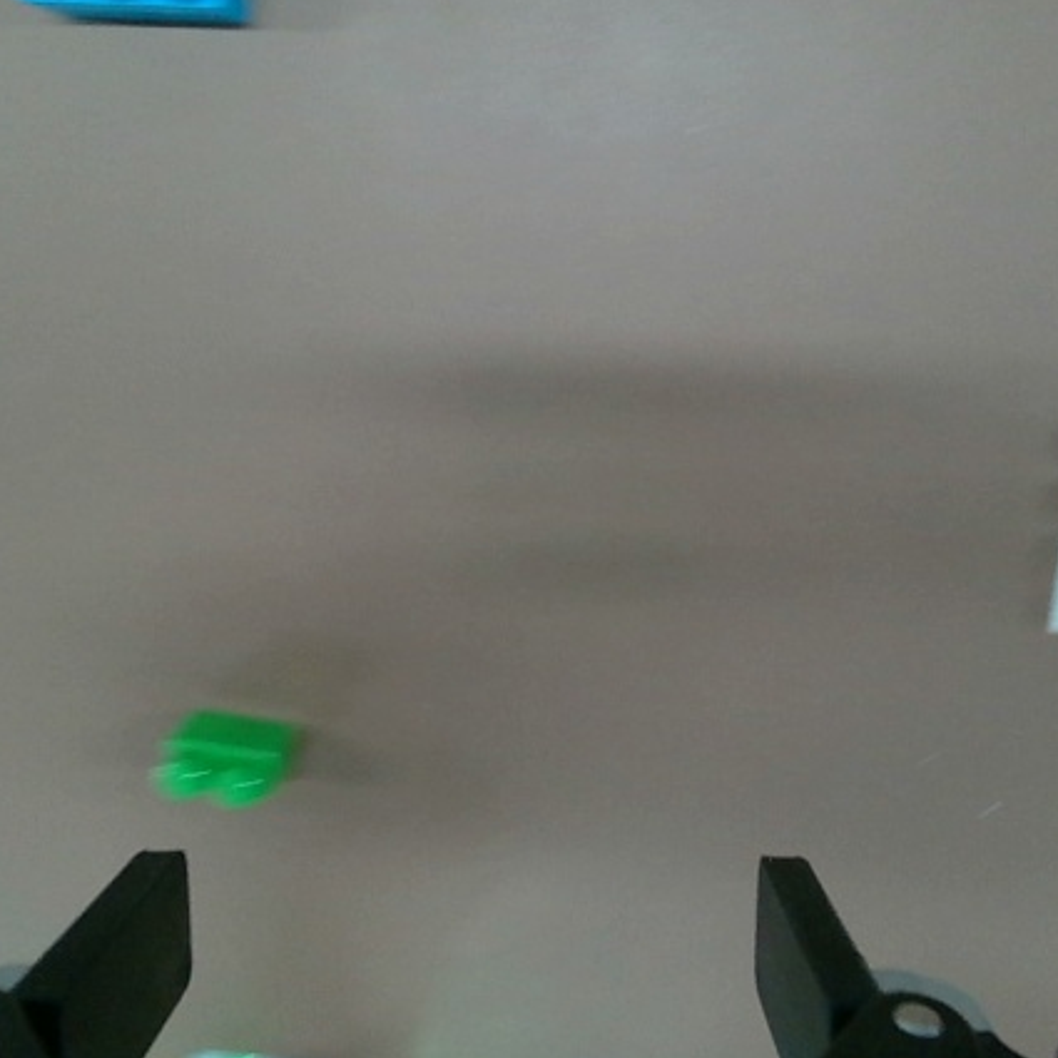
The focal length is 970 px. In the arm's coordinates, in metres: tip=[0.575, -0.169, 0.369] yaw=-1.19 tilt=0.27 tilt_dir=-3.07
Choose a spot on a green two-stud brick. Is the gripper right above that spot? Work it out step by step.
Green two-stud brick: at (230, 760)
Where the gripper would land: (576, 392)
Error right in the picture ≈ -0.202 m
Error up in the picture ≈ -0.212 m
Picture right, in the arm's axes = (cos(yaw), sin(yaw)) = (cos(-1.19), sin(-1.19)) = (0.372, -0.928)
Picture up, in the arm's axes = (-sin(yaw), cos(yaw)) = (0.928, 0.372)
Move = error right * picture right + error up * picture up = -0.202 * (0.372, -0.928) + (-0.212) * (0.928, 0.372) = (-0.272, 0.109) m
New position = tip + move = (0.575, -0.169) + (-0.272, 0.109) = (0.303, -0.060) m
Length of the move = sqrt((-0.272)^2 + 0.109^2) = 0.293 m
Lined up (within 0.02 m)? 0.293 >= 0.02, so no
